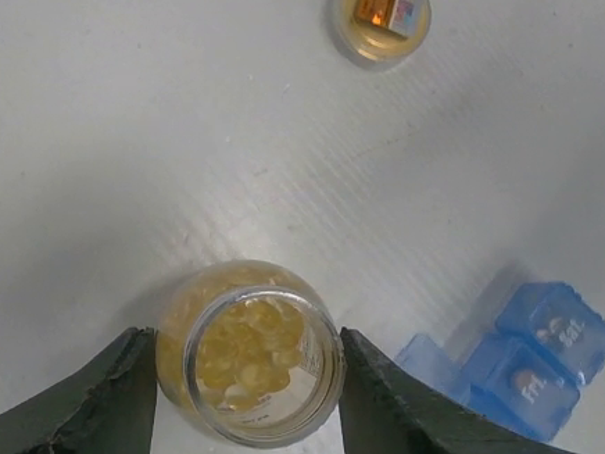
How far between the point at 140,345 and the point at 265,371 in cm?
3.0

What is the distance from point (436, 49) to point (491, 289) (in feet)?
0.349

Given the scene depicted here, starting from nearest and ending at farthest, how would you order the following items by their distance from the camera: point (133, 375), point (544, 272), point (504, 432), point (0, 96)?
point (504, 432) → point (133, 375) → point (0, 96) → point (544, 272)

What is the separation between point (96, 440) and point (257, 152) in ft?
0.510

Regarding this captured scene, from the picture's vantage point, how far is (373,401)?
0.096 meters

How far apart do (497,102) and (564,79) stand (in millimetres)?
37

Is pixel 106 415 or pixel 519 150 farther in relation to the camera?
pixel 519 150

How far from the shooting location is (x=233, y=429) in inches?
4.68

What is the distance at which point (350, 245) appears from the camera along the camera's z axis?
0.742 feet

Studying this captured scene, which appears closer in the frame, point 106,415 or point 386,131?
point 106,415

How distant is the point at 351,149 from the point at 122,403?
16.0 cm

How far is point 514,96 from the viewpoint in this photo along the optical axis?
25.7 cm

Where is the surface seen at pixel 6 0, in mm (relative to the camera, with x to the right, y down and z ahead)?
(-109, -83, 196)

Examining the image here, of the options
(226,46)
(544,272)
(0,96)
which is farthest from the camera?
(544,272)

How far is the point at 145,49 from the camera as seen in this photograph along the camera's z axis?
0.209m

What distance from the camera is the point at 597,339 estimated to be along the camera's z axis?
0.229m

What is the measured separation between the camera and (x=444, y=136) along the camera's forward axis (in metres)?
0.244

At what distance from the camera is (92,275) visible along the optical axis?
0.637ft

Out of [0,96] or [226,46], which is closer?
[0,96]

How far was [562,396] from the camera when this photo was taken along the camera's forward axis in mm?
222

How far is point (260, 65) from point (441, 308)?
4.94 inches

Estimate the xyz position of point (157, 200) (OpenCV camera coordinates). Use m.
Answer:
(-0.055, -0.010, 0.205)

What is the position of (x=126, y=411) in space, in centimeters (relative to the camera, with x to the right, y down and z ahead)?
(-3.3, 3.4, 9.6)
